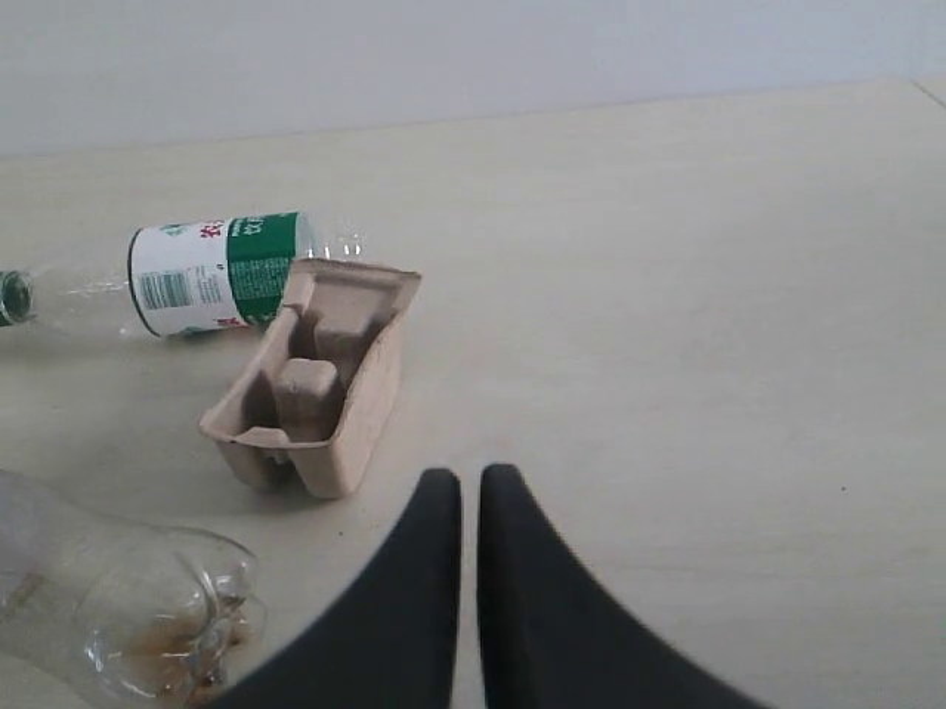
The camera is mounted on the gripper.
| the white-green label at pixel column 207, row 273 horizontal side vs hand | left |
| the grey-beige moulded pulp tray at pixel column 320, row 378 horizontal side vs hand | left |
| forward gripper travel left to the white-green label at pixel column 207, row 273 (millimeters) | 285 |
| gripper advance to level with the grey-beige moulded pulp tray at pixel column 320, row 378 (millimeters) | 196 |
